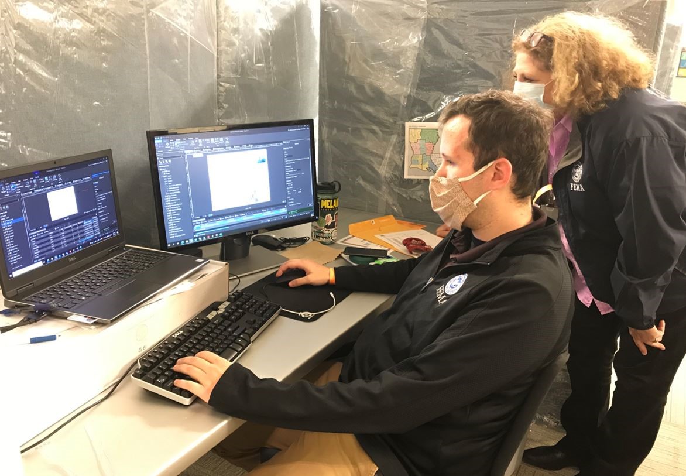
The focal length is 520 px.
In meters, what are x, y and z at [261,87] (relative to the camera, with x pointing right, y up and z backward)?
(-0.32, 0.59, -2.06)

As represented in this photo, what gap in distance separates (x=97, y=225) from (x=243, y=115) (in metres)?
0.88

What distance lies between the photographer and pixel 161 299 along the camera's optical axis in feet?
3.69

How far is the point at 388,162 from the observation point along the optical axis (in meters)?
2.28

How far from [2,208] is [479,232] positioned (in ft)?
3.33

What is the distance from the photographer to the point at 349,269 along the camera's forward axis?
5.13ft

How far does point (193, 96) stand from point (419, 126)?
912 mm

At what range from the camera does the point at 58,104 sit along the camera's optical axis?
132cm

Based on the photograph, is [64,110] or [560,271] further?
[64,110]

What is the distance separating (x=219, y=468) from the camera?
1.84 meters

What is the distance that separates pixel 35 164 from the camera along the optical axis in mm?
1078

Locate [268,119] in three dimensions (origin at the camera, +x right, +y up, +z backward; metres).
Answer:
(-0.31, 0.49, -2.13)

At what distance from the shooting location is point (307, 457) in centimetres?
110

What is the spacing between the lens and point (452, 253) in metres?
1.34

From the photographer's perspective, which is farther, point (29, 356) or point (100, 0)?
point (100, 0)

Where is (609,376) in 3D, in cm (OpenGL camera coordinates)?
(94, -49, -185)

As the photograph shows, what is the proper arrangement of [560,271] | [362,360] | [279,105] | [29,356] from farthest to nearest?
[279,105]
[362,360]
[560,271]
[29,356]

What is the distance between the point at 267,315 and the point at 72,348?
472 mm

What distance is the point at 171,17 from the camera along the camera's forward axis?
160 centimetres

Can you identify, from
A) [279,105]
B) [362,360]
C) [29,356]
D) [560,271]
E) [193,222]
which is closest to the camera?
[29,356]

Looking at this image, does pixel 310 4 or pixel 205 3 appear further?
pixel 310 4

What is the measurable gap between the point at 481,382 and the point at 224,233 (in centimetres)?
91

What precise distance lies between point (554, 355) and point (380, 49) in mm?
1549
